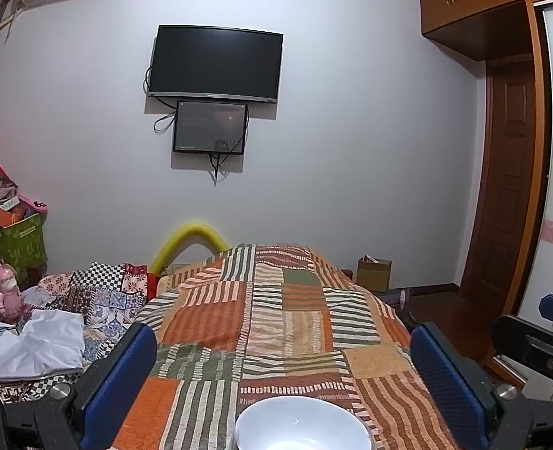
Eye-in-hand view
For this image, determine the depth of the spot at pixel (258, 107). [m] A rough figure will do. Use a full sentence. Answer: From the look of it, the spot at pixel (258, 107) is 1.7 m from the camera.
distance from camera to the spot at pixel (519, 95)? [m] A rough figure will do. Use a full sentence. Answer: From the lens, the spot at pixel (519, 95) is about 1.6 m away.
Judging from the image, how far is the spot at pixel (56, 36) from the spot at pixel (140, 152)? [m] A rough figure will do. Use a full sentence. Answer: In the real scene, the spot at pixel (56, 36) and the spot at pixel (140, 152) are separated by 1.0 m, point to point.
Check whether the spot at pixel (140, 152) lies at a greater depth than the spot at pixel (35, 325). Answer yes or no. Answer: Yes.
Is the spot at pixel (305, 387) less than 0.87 m out from the lens? Answer yes or no. Answer: Yes.
Compare the depth of the spot at pixel (56, 36) and the spot at pixel (317, 382). Which is farther? Use a full sentence. Answer: From the camera's viewpoint, the farther of the spot at pixel (56, 36) and the spot at pixel (317, 382) is the spot at pixel (56, 36).
I want to know how far the spot at pixel (317, 382) is from the spot at pixel (35, 325). [m] A rough figure will do. Use a full sentence. Answer: The vector from the spot at pixel (317, 382) to the spot at pixel (35, 325) has a length of 0.9 m.
